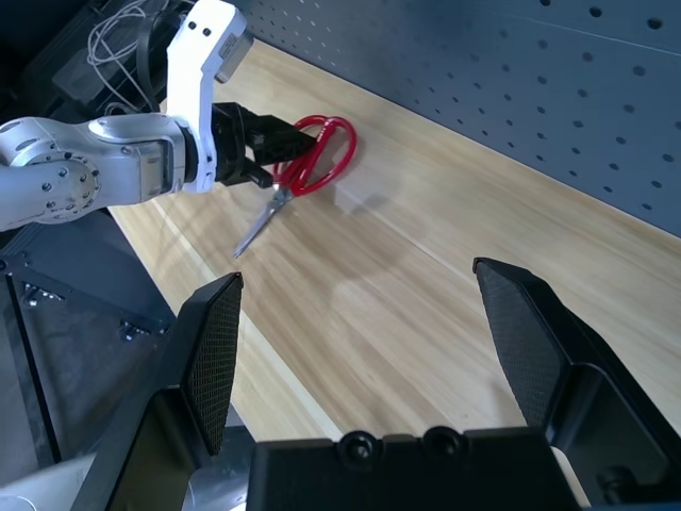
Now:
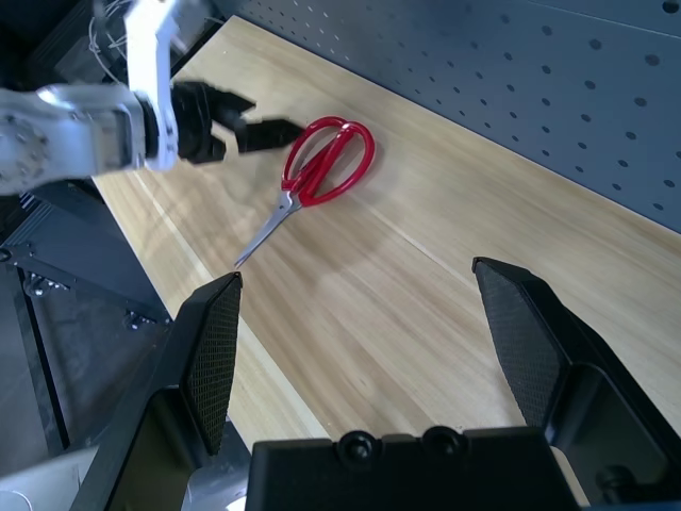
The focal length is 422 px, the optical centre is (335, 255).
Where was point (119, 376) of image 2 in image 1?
[112, 388]
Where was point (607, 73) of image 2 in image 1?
[598, 83]
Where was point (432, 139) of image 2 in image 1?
[432, 147]
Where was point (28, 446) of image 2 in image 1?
[15, 463]
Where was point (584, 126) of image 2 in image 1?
[577, 132]
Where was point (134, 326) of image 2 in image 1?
[128, 337]
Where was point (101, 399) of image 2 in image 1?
[94, 412]
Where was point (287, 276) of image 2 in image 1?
[294, 278]
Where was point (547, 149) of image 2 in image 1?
[541, 154]
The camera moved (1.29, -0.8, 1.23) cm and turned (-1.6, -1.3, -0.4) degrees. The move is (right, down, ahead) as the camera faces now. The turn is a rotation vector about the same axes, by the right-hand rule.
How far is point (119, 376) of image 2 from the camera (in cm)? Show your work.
Match in image 1: (112, 388)
Lens distortion: small
Corrected for the turn = (112, 388) rotated by (1.6, 1.3, 0.4) degrees = (125, 372)
Shift in x = 125 − 119 = 6 px, too small to triangulate
Estimated depth ≈ 124.9 cm
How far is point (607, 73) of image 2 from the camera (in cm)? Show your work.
Match in image 1: (598, 83)
Lens distortion: small
Corrected for the turn = (598, 83) rotated by (1.6, 1.3, 0.4) degrees = (616, 68)
Shift in x = 616 − 607 = 9 px, too small to triangulate
Estimated depth ≈ 19.6 cm
